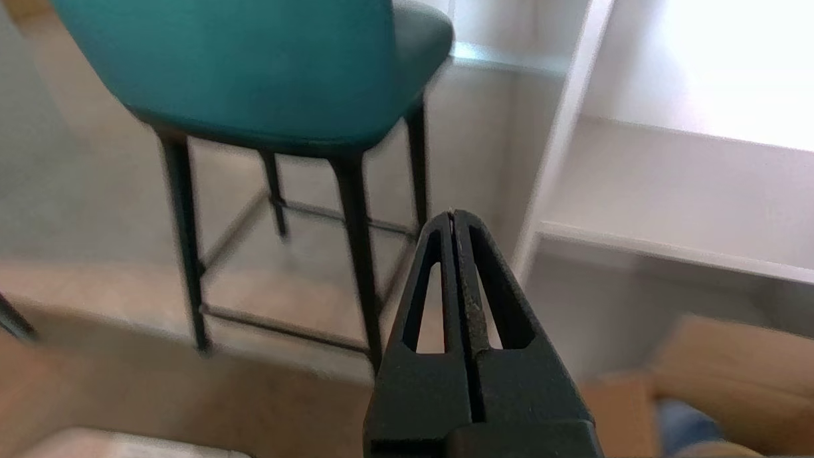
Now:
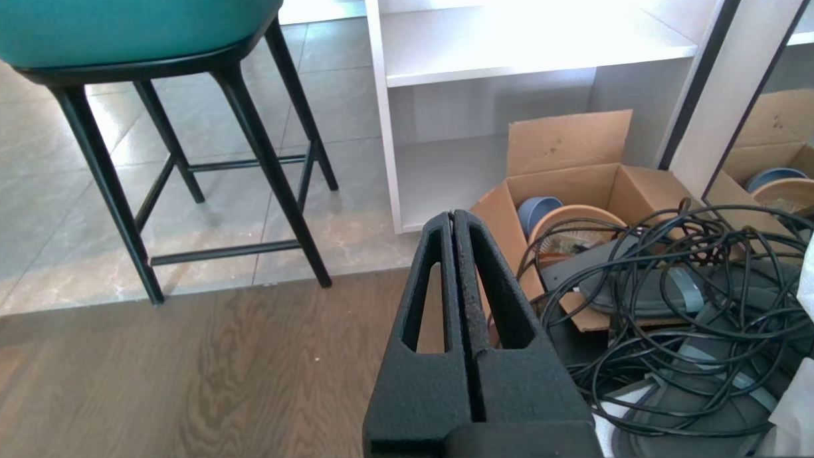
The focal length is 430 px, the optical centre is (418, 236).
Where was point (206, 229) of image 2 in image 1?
[279, 272]
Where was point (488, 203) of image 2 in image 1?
[615, 391]
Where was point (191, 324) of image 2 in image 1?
[224, 392]
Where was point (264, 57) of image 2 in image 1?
hidden
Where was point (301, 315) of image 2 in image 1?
[343, 429]
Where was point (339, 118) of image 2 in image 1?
[453, 180]
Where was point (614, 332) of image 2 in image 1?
out of view
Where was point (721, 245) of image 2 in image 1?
out of view
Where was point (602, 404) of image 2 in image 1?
out of view
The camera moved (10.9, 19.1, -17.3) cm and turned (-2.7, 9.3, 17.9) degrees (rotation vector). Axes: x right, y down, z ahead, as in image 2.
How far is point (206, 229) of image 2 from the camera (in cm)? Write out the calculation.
Match in image 1: (279, 272)
Lens distortion: small
With the camera's turn undone = (279, 272) rotated by (2.7, -9.3, -17.9) degrees = (215, 308)
Parallax in y = 308 − 229 = 79 px
Pixels from centre = 308 − 236 = 72 px
Depth = (focal length × move down − pixels from centre × move ahead) ÷ parallax = (430 × 19.1 − 72 × (-17.3)) ÷ 79 = (8213 − (-1245.6)) ÷ 79 = 9458.6 ÷ 79 = 119.7 cm
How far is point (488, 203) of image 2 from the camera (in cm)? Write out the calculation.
Match in image 1: (615, 391)
Lens distortion: small
With the camera's turn undone = (615, 391) rotated by (2.7, -9.3, -17.9) degrees = (566, 307)
Parallax in y = 307 − 203 = 104 px
Pixels from centre = 307 − 236 = 71 px
Depth = (focal length × move down − pixels from centre × move ahead) ÷ parallax = (430 × 19.1 − 71 × (-17.3)) ÷ 104 = (8213 − (-1228.3)) ÷ 104 = 9441.3 ÷ 104 = 90.8 cm
